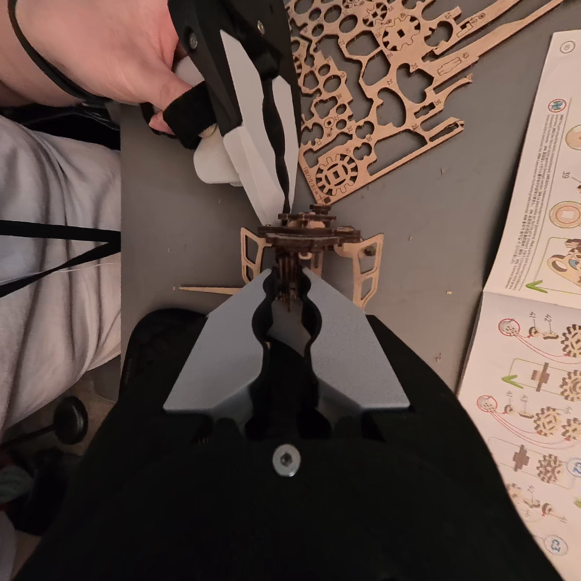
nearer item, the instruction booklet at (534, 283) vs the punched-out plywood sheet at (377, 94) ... instruction booklet
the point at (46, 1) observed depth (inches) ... 5.7
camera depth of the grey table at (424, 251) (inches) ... 6.3
